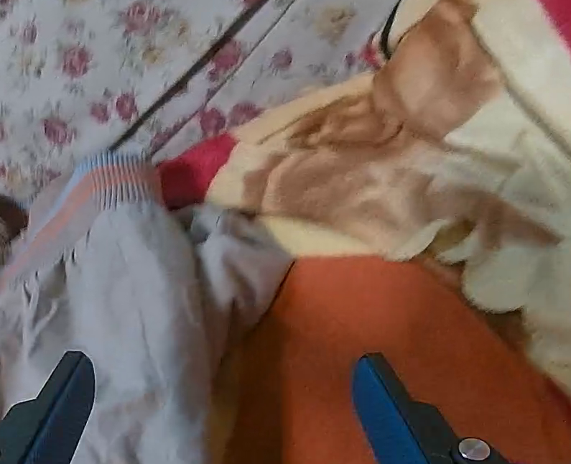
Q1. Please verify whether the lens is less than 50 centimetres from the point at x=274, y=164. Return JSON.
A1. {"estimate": true}

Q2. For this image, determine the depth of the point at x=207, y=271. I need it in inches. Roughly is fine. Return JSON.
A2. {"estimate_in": 8}

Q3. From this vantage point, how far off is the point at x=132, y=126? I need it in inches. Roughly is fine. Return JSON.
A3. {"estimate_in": 13}

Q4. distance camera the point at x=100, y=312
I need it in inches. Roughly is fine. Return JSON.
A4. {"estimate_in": 7}

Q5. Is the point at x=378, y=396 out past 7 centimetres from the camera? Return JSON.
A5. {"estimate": true}

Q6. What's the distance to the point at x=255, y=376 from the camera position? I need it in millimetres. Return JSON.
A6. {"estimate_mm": 193}

